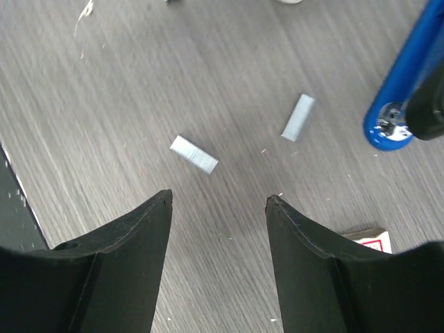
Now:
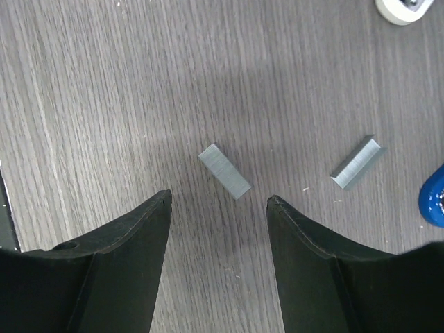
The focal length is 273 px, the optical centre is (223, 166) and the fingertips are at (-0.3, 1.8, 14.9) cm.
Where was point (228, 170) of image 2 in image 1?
[197, 153]
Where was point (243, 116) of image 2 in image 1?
[196, 108]
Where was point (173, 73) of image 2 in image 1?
[134, 92]
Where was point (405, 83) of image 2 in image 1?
[318, 44]
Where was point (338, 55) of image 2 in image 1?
[256, 40]
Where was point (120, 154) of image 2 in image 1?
[110, 164]
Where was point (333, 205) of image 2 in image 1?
[291, 158]
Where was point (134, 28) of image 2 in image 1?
[97, 69]
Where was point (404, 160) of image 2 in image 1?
[340, 104]
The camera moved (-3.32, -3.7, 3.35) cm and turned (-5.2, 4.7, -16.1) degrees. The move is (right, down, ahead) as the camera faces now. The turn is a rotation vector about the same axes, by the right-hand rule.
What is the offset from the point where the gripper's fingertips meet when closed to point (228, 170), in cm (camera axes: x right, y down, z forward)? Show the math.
Match in image 1: (197, 153)
Lens distortion: small
Corrected for the turn = (197, 153) rotated by (5.2, -4.7, 16.1) degrees = (182, 118)
Disparity in y = 118 - 170 = -52 px
Pixels from centre = 118 - 166 = -48 px
Depth = (focal length * move down - pixels from centre * move ahead) / disparity = (273 * (-3.7) - (-48) * 3.35) / (-52) = (-1010.1 - (-160.8)) / (-52) = -849.3 / (-52) = 16.3 cm
Right of the camera = (x - centre x) * depth / focal length = (228 - 223) * 16.3 / 273 = 0.3 cm
Down from the camera = (y - centre y) * depth / focal length = (170 - 166) * 16.3 / 273 = 0.2 cm
From the fingertips = (right, down, depth) - fingertips = (0.3, 0.2, 16.3) - (-0.3, 1.8, 14.9) = (0.6, -1.6, 1.4) cm
Between the fingers? no
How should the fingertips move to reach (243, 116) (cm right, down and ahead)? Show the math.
Match in image 1: (196, 108)
Lens distortion: small
Corrected for the turn = (196, 108) rotated by (5.2, -4.7, 16.1) degrees = (194, 73)
Disparity in x = 194 - 243 = -49 px
Pixels from centre = 194 - 223 = -29 px
Depth = (focal length * move right - pixels from centre * move ahead) / disparity = (273 * (-3.32) - (-29) * 3.35) / (-49) = (-906.36 - (-97.15)) / (-49) = -809.21 / (-49) = 16.5 cm
Right of the camera = (x - centre x) * depth / focal length = (243 - 223) * 16.5 / 273 = 1.2 cm
Down from the camera = (y - centre y) * depth / focal length = (116 - 166) * 16.5 / 273 = -3.0 cm
From the fingertips = (right, down, depth) - fingertips = (1.2, -3.0, 16.5) - (-0.3, 1.8, 14.9) = (1.5, -4.8, 1.6) cm
Between the fingers? no
